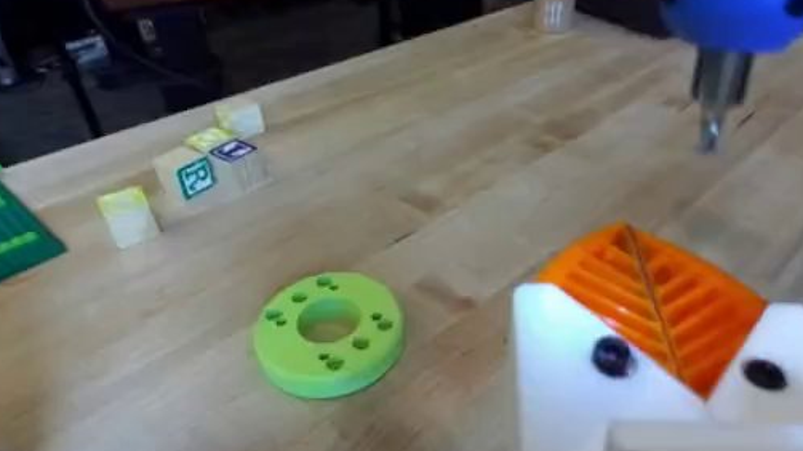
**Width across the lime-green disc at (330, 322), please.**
9.0 centimetres.

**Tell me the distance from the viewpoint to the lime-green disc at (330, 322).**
37.9 centimetres.

